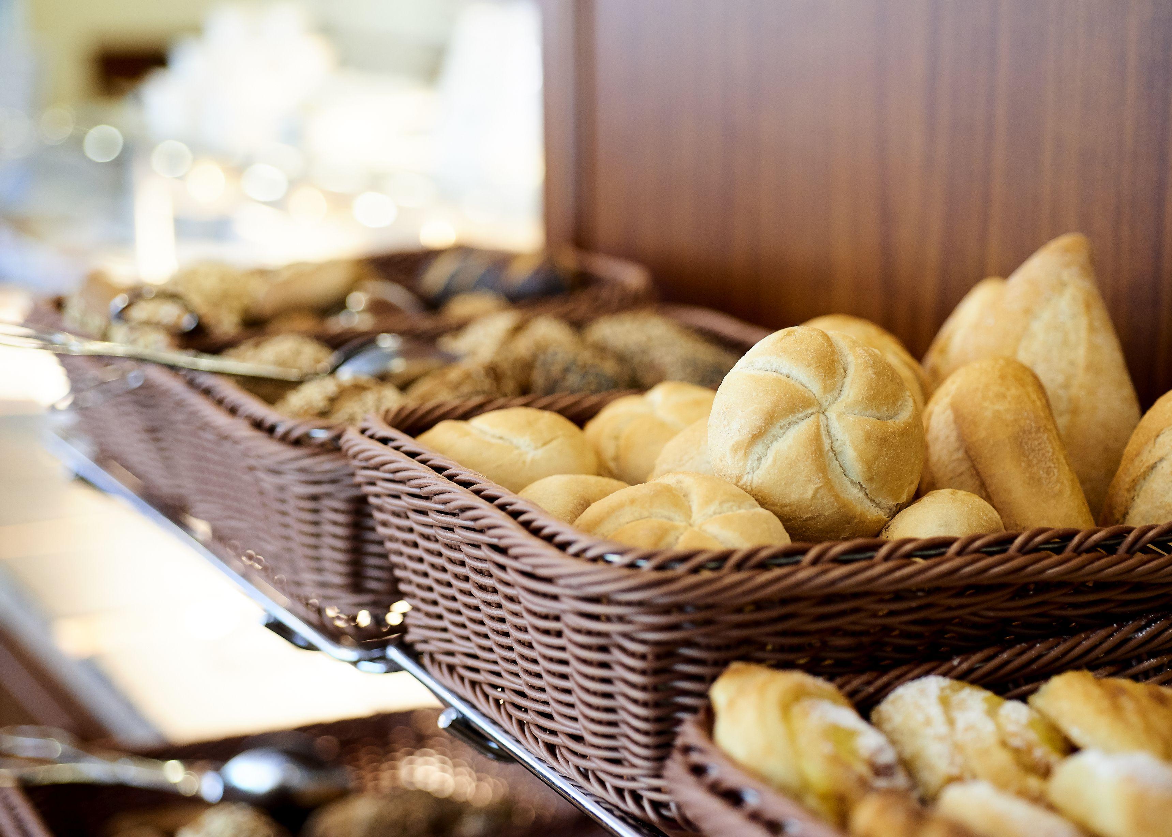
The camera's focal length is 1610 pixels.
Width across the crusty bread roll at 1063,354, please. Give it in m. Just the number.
0.081
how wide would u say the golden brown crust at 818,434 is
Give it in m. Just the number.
0.086
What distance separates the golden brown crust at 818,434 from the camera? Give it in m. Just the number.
0.638
